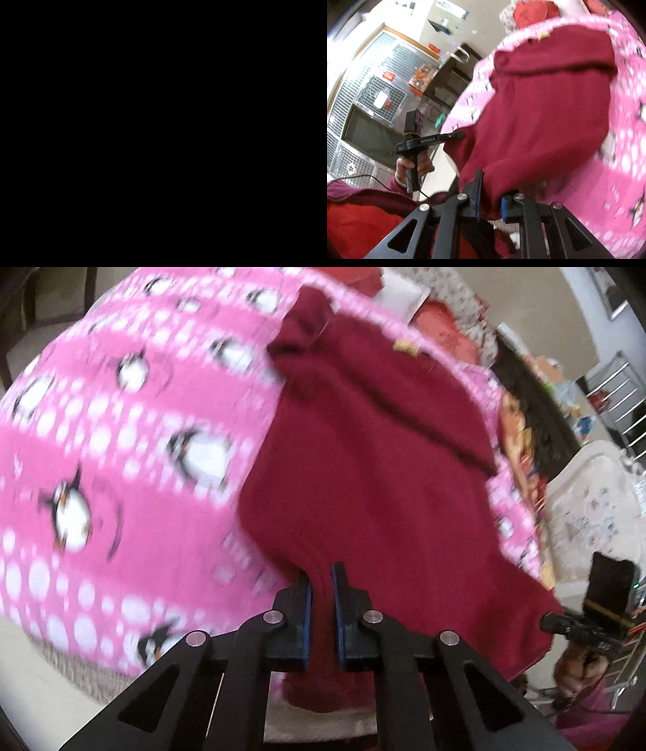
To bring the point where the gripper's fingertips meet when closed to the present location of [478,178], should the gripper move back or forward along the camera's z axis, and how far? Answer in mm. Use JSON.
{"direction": "back", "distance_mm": 24}

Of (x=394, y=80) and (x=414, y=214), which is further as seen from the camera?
(x=394, y=80)

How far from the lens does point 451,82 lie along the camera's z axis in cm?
225.7

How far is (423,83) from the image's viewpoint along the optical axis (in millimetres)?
1787

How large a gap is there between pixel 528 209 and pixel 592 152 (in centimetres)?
12.1

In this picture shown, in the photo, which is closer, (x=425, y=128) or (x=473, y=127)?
(x=473, y=127)

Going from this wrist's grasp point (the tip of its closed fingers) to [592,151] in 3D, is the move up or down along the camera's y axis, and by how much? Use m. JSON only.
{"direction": "up", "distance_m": 0.024}

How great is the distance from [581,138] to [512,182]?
11.8 cm

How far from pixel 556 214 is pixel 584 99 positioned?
0.181 m

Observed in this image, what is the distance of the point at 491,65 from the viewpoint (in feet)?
1.622

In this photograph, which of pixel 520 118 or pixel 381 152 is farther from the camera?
pixel 381 152

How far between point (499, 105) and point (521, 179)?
24.8cm

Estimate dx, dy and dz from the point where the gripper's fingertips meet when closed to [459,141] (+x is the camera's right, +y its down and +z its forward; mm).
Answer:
(-72, -37, 177)

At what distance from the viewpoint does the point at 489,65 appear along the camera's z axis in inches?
19.72

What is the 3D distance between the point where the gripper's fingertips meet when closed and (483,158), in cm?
13.3

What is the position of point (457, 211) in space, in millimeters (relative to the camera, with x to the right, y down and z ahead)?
(-19, 45, 69)

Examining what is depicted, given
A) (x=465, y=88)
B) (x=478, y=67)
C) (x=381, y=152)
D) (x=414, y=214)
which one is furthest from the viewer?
(x=465, y=88)

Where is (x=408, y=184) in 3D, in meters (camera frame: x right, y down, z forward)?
(-0.202, 0.112, 0.256)

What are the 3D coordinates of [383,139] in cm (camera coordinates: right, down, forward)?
(-196.8, -4.7, 172.2)

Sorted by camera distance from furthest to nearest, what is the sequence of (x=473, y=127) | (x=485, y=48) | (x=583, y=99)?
(x=485, y=48) → (x=473, y=127) → (x=583, y=99)

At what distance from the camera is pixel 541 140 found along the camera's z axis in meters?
0.182

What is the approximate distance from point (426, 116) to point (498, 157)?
2.189 m

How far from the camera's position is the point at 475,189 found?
3.65 inches

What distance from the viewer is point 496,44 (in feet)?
4.280

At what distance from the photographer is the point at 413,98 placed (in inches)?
75.96

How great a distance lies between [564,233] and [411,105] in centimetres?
250.9

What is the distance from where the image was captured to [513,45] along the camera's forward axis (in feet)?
1.258
